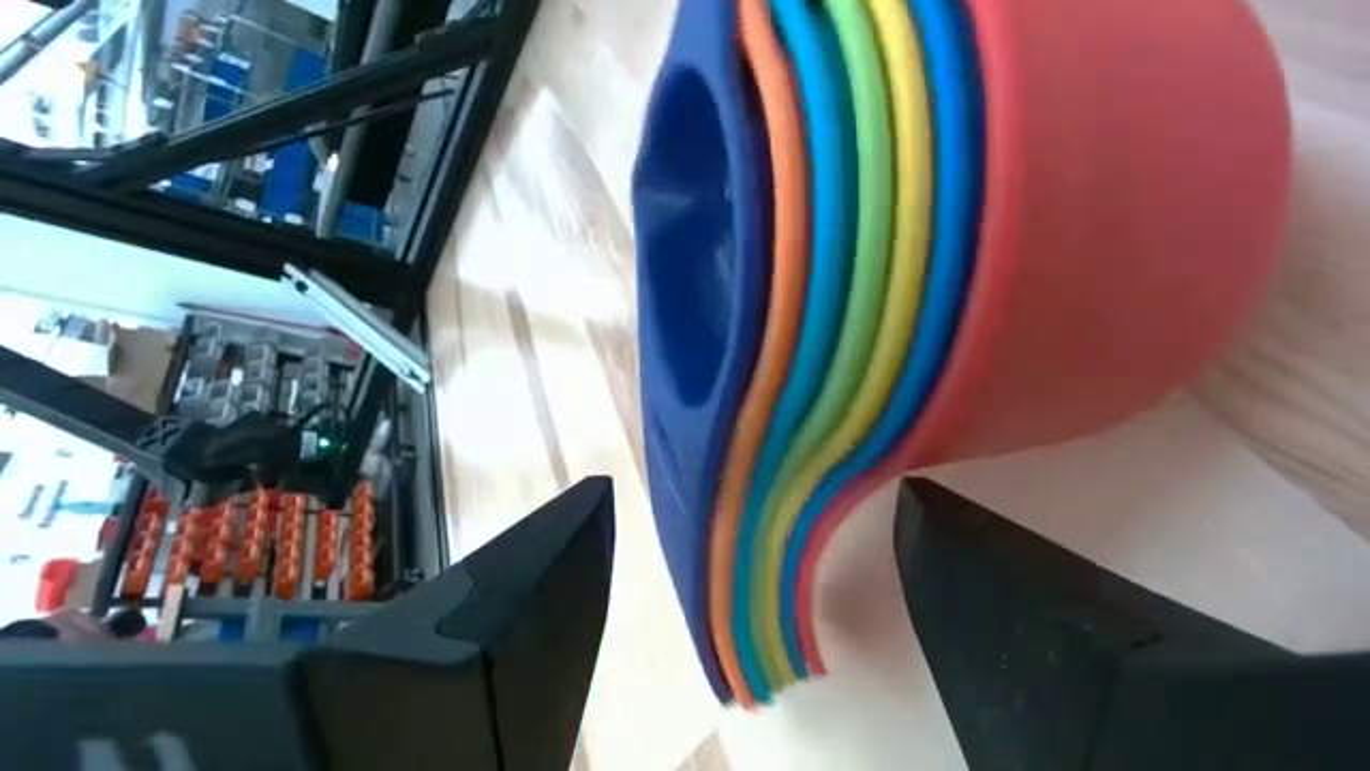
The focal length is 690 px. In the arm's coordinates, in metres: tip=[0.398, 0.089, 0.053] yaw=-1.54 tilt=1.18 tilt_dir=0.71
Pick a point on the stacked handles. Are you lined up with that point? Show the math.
Stacked handles: pixel (752, 622)
Where the gripper would land if it went straight down: (759, 508)
Gap right in the image: about -0.008 m
Gap up in the image: about -0.017 m
Image right, in the arm's axes = (cos(yaw), sin(yaw)) = (cos(-1.54), sin(-1.54)) = (0.031, -1.000)
Image up, in the arm's axes = (-sin(yaw), cos(yaw)) = (1.000, 0.031)
Move = gap right * image right + gap up * image up = -0.008 * (0.031, -1.000) + (-0.017) * (1.000, 0.031) = (-0.017, 0.007) m
New position = tip + move = (0.398, 0.089) + (-0.017, 0.007) = (0.381, 0.096) m
Length of the move = sqrt((-0.017)^2 + 0.007^2) = 0.018 m
Lined up (within 0.02 m)? 0.018 < 0.02, so yes
